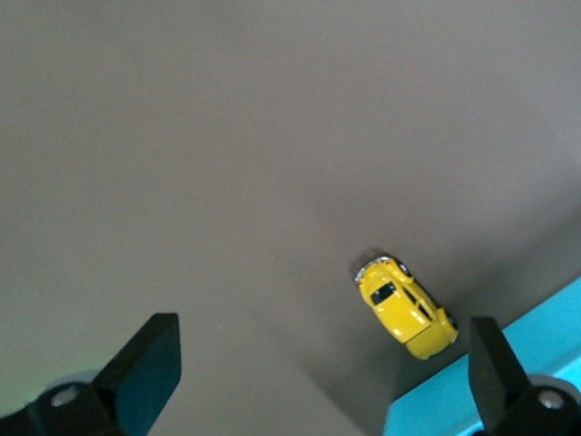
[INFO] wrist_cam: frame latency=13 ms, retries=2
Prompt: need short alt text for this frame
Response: Toy car on a plain grey surface, seen from above

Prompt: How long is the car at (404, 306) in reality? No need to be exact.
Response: 11 centimeters

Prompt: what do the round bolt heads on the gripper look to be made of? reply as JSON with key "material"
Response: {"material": "metal"}

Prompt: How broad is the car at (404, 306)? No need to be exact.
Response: 5 centimeters

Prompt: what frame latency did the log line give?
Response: 13 ms

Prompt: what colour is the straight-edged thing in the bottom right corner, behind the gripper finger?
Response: bright light blue

